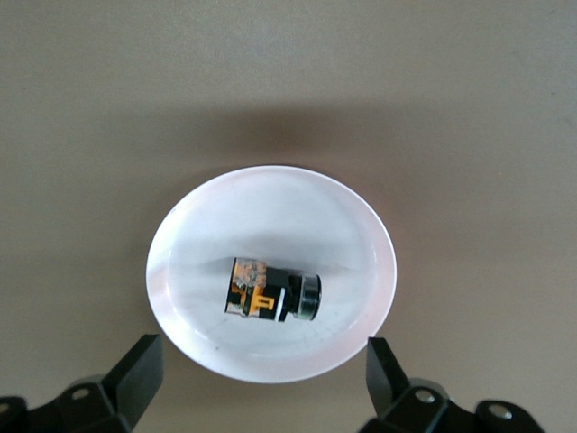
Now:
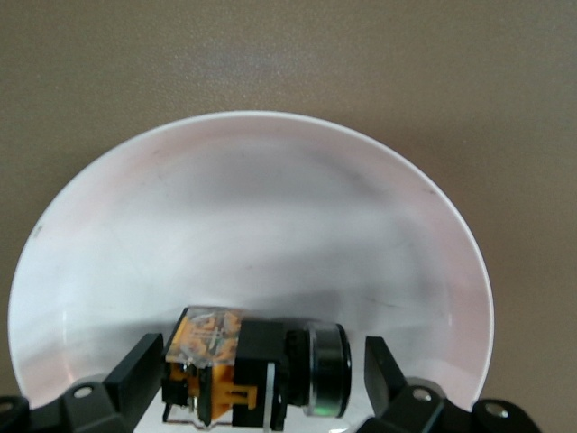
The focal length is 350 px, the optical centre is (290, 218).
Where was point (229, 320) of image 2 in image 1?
[259, 266]
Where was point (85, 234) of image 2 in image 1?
[188, 213]
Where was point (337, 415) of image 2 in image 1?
[310, 319]
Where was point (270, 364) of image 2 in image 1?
[283, 289]
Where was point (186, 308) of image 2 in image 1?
[235, 258]
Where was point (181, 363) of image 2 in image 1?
[237, 284]
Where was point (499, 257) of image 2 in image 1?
[408, 248]
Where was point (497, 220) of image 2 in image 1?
[409, 229]
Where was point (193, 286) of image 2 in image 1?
[240, 246]
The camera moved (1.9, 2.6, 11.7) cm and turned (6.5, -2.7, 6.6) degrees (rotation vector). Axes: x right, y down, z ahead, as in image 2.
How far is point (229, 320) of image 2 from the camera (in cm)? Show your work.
In image 1: (259, 266)
Lens distortion: small
Without the rotation = (259, 266) rotated by (-6.5, 2.7, -6.6) degrees = (283, 309)
Disparity in x = 283 − 229 = 54 px
Pixels from centre = 283 − 290 = -7 px
Depth = (focal length × move right − pixels from centre × move ahead) ÷ disparity = (350 × 1.9 − (-7) × 11.7) ÷ 54 = (665 − (-81.9)) ÷ 54 = 746.9 ÷ 54 = 13.8 cm
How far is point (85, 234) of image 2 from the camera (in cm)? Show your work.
In image 1: (188, 213)
Lens distortion: small
Without the rotation = (188, 213) rotated by (-6.5, 2.7, -6.6) degrees = (207, 263)
Disparity in x = 207 − 85 = 122 px
Pixels from centre = 207 − 290 = -83 px
Depth = (focal length × move right − pixels from centre × move ahead) ÷ disparity = (350 × 1.9 − (-83) × 11.7) ÷ 122 = (665 − (-971.1)) ÷ 122 = 1636.1 ÷ 122 = 13.4 cm
